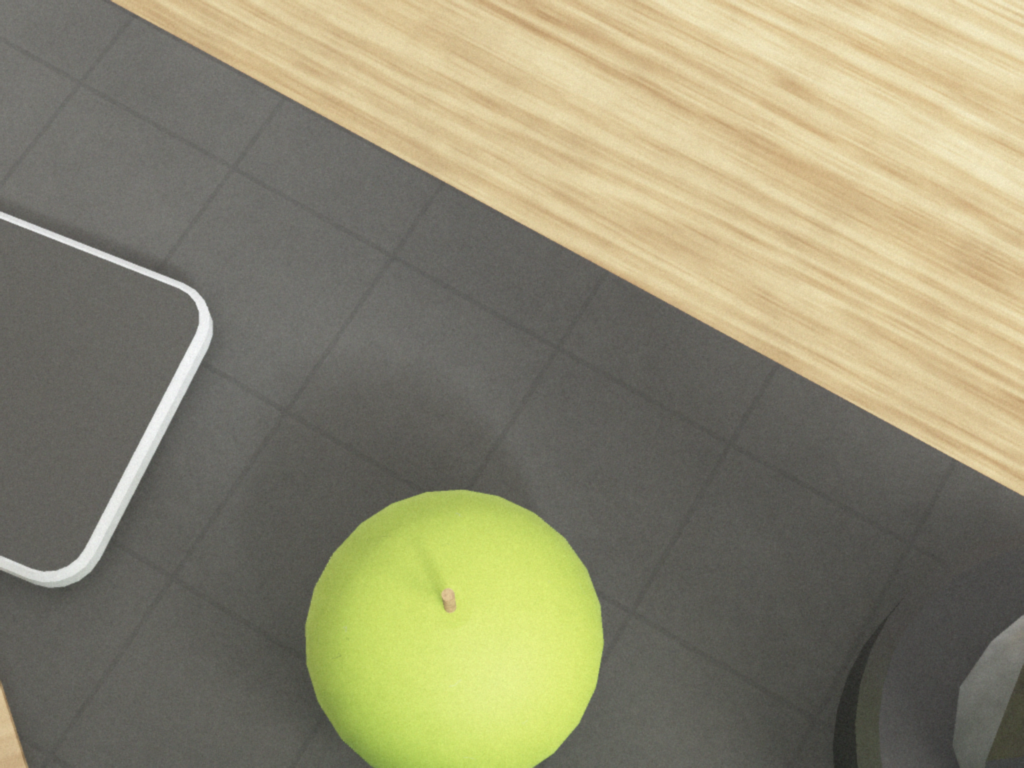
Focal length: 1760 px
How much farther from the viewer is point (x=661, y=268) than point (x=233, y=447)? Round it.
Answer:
Around 75 centimeters
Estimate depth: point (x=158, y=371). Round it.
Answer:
Around 41 centimeters
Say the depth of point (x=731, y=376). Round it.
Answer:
Around 42 centimeters
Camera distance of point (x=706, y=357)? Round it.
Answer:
Around 42 centimeters
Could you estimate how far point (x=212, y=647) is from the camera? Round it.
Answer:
Around 40 centimeters
